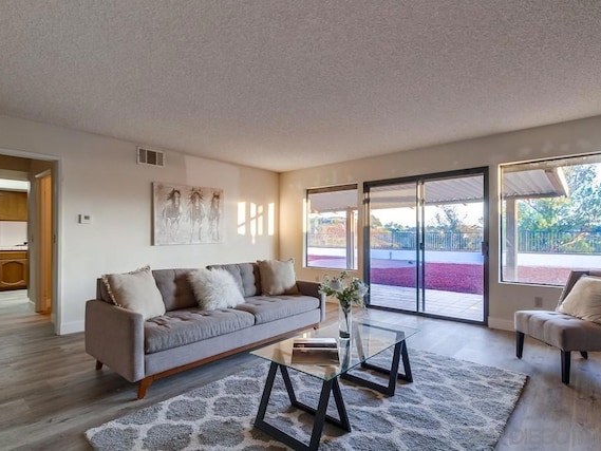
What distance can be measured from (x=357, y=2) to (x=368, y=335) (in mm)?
2329

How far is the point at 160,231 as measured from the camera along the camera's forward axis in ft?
16.2

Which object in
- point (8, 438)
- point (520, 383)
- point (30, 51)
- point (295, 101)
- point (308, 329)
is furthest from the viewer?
point (308, 329)

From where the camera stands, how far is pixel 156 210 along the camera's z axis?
4.90 meters

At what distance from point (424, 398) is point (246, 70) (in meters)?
2.79

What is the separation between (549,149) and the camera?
165 inches

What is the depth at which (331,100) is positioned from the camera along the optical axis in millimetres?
3307

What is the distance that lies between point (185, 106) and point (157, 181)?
6.26ft

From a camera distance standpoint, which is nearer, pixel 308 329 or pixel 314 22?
pixel 314 22

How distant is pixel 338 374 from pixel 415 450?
57cm

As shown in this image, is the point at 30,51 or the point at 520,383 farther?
the point at 520,383

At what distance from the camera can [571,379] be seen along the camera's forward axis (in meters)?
2.90

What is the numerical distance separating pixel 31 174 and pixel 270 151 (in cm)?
390

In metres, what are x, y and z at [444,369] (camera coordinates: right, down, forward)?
(1.24, 1.25, 3.05)

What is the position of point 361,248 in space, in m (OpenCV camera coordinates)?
(1.01, 0.39, 5.79)

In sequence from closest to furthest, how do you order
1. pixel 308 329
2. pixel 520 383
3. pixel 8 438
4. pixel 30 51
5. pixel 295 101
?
pixel 8 438
pixel 30 51
pixel 520 383
pixel 295 101
pixel 308 329

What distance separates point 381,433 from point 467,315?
3.28m

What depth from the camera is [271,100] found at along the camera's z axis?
3.29 m

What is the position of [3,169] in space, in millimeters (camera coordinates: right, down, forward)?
(-4648, -878, 5215)

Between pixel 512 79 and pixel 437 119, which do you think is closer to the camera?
pixel 512 79

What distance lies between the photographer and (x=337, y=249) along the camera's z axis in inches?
247

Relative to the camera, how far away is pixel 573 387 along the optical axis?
108 inches

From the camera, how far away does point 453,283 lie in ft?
16.5
